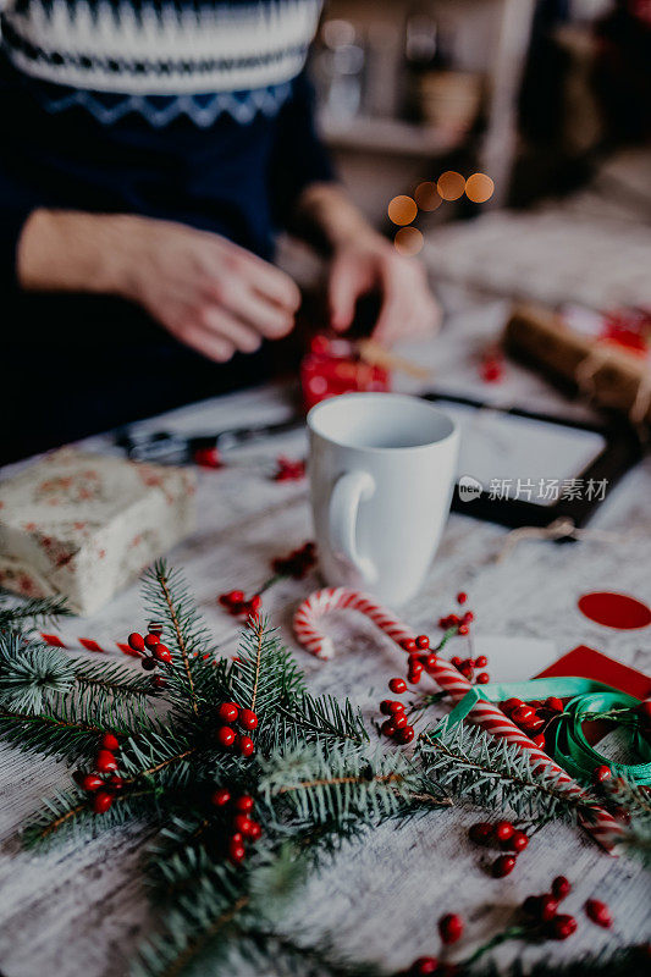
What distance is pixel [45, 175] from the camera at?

About 92.3cm.

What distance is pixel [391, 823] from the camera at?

About 50.8cm.

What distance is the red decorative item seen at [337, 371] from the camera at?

About 87.9cm.

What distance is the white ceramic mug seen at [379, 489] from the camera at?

About 59.7cm.

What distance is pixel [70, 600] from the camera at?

About 61.7cm.

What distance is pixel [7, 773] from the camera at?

About 52.6cm.

